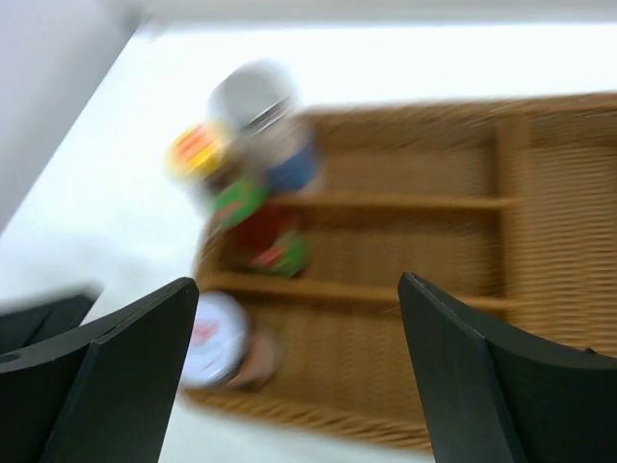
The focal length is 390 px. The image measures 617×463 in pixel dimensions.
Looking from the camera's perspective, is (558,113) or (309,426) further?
(558,113)

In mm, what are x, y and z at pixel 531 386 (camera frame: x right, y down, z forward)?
(35, 25, 60)

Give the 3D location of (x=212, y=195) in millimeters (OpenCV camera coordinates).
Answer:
(-64, -24, 253)

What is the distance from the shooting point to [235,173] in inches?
9.86

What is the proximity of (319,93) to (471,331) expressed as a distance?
444 mm

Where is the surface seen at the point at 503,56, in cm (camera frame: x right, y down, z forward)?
(22.3, -20.1, 43.4)

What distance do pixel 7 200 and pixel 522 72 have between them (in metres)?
0.73

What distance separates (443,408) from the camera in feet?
0.33

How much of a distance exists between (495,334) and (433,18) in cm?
51.5

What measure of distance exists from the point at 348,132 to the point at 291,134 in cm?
11.7

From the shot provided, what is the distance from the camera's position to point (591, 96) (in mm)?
322

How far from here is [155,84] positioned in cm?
58.0

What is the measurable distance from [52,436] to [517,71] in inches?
19.57

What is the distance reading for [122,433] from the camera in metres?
0.09

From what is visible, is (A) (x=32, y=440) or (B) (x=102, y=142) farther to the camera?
(B) (x=102, y=142)

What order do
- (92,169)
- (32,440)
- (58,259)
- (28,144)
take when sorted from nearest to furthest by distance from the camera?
1. (32,440)
2. (58,259)
3. (92,169)
4. (28,144)

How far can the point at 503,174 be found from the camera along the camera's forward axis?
36.2 cm

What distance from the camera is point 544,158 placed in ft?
1.19

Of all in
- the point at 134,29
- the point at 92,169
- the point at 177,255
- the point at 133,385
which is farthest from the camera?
the point at 134,29

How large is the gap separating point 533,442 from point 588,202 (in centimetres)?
34.8

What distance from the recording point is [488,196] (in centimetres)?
36.2

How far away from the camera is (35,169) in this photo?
1.886ft

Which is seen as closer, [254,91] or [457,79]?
[254,91]
